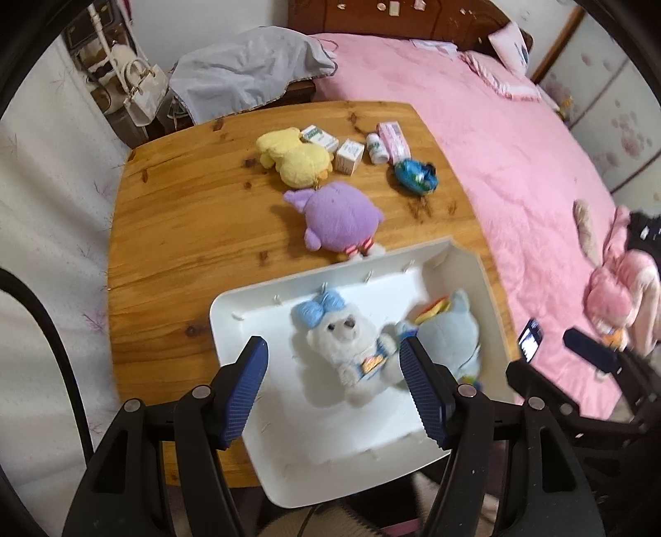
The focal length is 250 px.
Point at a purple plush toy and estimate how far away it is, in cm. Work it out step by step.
Position in the image: (343, 220)
Edge pixels: (329, 183), (343, 252)
Apparent size = √((343 − 329)² + (252 − 183)²) = 70 px
Physical size ≈ 9.1 cm
Depth = focal length × physical size ÷ apparent size = 250 × 9.1 ÷ 70 = 32.5 cm
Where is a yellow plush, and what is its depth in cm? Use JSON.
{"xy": [306, 165], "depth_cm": 33.1}
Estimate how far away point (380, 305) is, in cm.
33.5
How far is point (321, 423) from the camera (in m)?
0.284
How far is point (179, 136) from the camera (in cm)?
39.5
